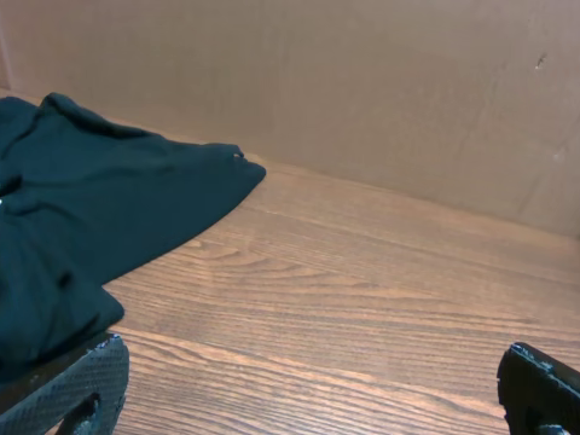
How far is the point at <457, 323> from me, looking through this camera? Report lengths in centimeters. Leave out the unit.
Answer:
38.1
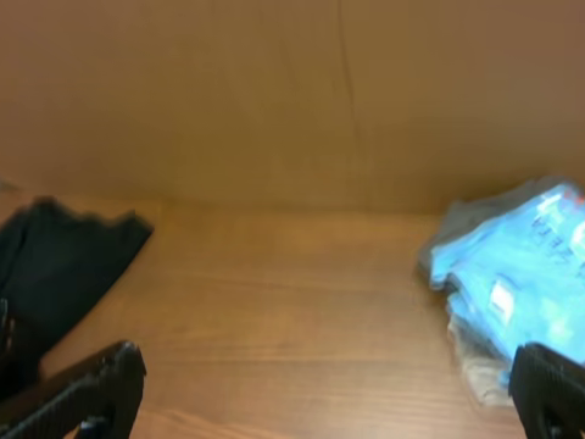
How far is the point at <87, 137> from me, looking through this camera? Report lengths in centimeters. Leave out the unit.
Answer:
70.4
